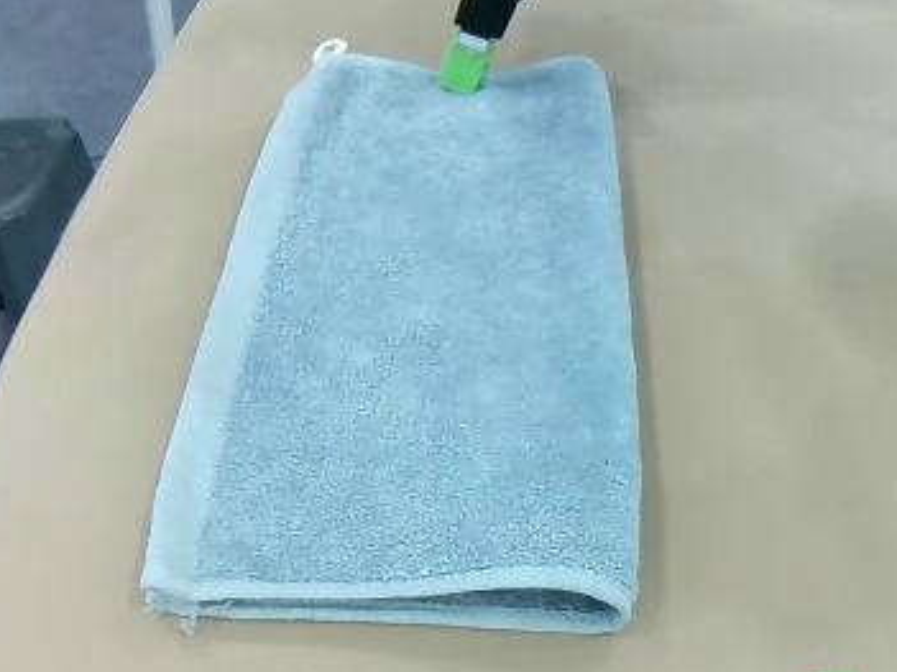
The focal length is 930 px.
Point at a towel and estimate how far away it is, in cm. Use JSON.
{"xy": [402, 445], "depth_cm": 34.6}
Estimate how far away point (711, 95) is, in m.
0.526
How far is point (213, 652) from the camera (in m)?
0.291
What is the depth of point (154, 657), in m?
0.287
